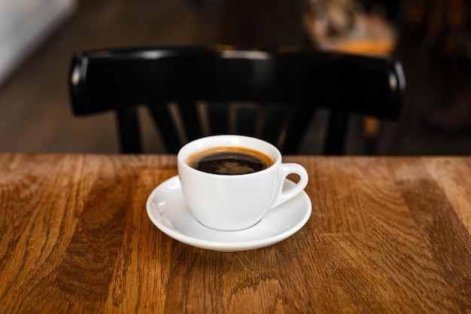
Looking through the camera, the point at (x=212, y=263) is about 0.718 meters away.
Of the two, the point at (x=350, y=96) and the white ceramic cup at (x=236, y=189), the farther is the point at (x=350, y=96).
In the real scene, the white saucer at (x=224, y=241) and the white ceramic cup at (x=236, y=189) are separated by 0.048 meters, point to point.
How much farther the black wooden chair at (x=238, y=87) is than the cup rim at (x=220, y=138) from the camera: 0.325 meters.
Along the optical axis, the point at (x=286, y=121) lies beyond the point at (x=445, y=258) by 0.429 meters.
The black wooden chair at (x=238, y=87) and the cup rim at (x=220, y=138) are 0.334 meters apart.
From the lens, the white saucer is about 0.730 meters away.
